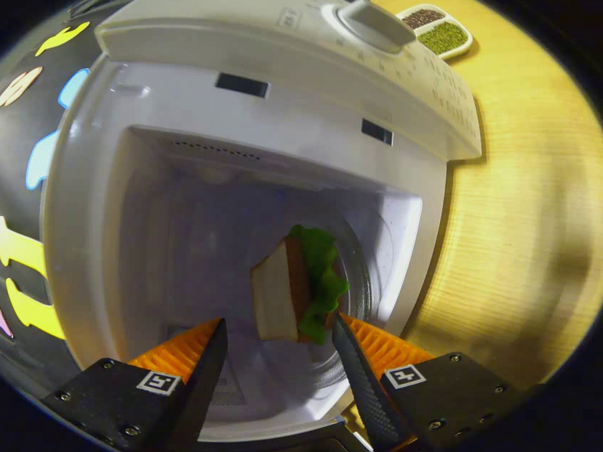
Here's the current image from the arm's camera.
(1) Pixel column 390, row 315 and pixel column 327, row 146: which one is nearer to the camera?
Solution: pixel column 327, row 146
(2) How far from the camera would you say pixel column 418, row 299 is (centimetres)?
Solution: 18.5
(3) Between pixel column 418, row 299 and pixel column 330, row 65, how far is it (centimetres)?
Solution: 21.2
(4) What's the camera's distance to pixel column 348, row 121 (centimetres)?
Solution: 10.4
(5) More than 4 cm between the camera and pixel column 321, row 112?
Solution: yes
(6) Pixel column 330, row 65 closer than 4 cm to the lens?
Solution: no
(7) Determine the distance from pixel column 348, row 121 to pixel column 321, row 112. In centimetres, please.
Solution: 1.6
